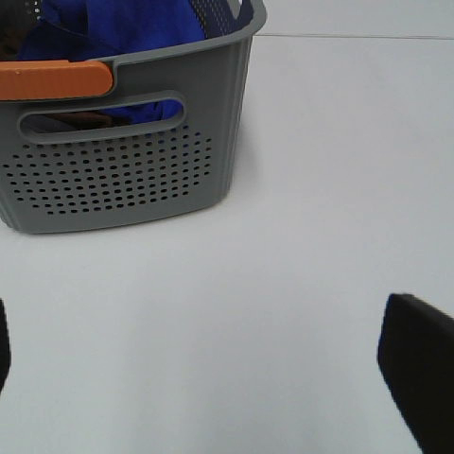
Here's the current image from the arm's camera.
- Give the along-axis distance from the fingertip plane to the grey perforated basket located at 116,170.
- 27.6 cm.
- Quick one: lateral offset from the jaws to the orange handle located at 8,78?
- Left 11.6 cm.
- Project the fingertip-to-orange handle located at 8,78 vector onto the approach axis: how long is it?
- 21.0 cm.
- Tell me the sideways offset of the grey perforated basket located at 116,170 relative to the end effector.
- Left 6.2 cm.
